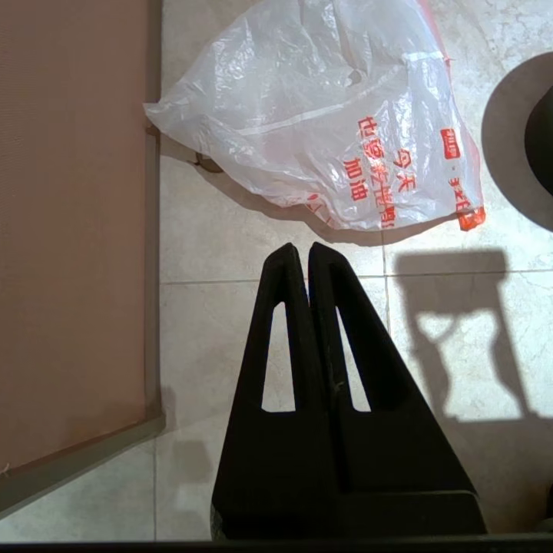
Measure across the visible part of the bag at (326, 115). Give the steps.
True size: about 37.8 cm
Edge pixels: (147, 115), (458, 115)
Size in the image = 458 - 147 = 311 px
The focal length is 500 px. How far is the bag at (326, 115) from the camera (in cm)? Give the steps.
Depth = focal length * true size / size in the image = 500 * 37.8 / 311 = 60.8 cm
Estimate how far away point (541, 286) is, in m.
0.659
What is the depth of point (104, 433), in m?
0.490
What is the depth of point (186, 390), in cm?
65.2
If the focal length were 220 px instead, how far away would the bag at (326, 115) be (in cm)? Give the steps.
Depth = focal length * true size / size in the image = 220 * 37.8 / 311 = 26.7 cm
